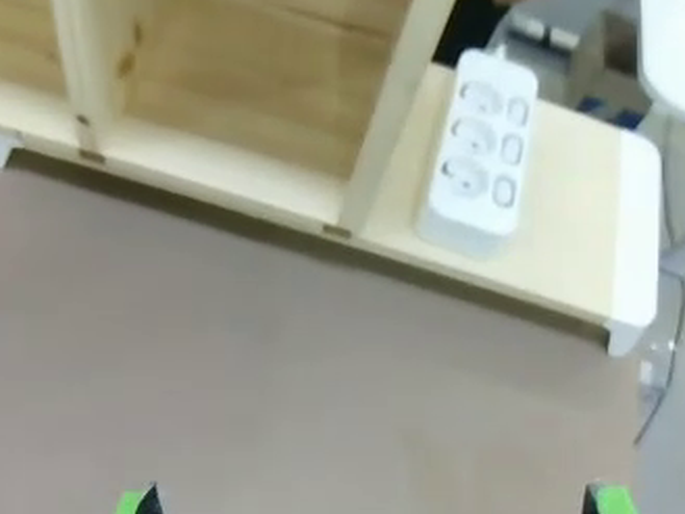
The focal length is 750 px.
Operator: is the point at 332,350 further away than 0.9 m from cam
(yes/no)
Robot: no
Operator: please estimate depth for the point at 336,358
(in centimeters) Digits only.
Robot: 56.4
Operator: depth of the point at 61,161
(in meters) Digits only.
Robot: 0.601
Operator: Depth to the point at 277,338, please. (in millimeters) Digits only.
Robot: 563
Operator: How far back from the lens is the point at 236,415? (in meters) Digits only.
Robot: 0.530
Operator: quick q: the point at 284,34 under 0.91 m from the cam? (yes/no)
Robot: yes
